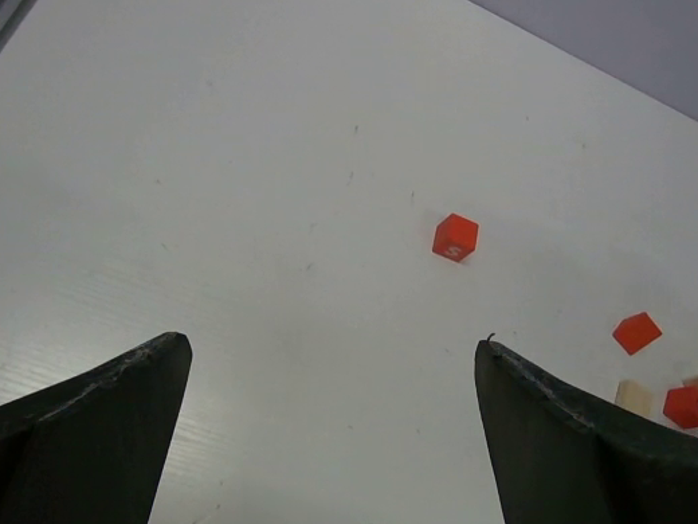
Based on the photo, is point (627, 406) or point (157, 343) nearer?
point (157, 343)

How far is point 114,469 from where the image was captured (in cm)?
10.4

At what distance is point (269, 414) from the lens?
1.274 ft

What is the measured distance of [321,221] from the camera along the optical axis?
0.468 m

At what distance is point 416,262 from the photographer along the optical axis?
0.486m

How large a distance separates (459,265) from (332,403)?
0.608 feet

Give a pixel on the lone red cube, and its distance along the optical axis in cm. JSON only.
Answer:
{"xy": [455, 237], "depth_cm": 47.3}

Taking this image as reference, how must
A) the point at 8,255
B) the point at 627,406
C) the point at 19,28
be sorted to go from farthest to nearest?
the point at 627,406 > the point at 19,28 > the point at 8,255

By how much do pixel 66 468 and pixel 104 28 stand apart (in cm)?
48.0

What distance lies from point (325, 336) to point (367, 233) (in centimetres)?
10.7

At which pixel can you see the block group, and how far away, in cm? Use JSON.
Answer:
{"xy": [689, 406], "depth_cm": 50.2}

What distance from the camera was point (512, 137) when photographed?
0.595m

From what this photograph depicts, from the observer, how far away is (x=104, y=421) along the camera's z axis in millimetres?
100

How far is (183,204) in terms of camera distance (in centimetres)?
42.9

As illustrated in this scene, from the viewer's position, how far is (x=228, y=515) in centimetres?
35.3

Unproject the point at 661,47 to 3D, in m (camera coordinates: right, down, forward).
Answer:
(0.390, -0.267, 0.665)

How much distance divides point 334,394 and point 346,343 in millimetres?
43

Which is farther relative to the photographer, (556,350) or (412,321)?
(556,350)

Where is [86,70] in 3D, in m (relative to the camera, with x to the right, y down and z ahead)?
(-0.220, -0.160, 0.447)
